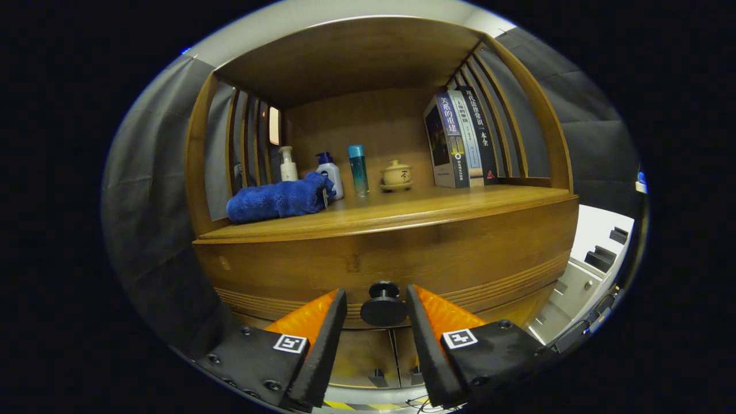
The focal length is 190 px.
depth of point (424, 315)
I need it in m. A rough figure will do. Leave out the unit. 0.09
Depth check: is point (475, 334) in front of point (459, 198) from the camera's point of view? Yep.
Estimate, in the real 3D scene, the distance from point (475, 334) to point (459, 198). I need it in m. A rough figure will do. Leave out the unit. 0.19
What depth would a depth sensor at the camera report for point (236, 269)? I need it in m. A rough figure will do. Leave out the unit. 0.19
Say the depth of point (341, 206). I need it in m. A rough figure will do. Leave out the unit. 0.33
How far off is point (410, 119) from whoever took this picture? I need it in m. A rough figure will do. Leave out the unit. 0.49
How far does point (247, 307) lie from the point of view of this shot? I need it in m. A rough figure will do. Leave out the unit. 0.20
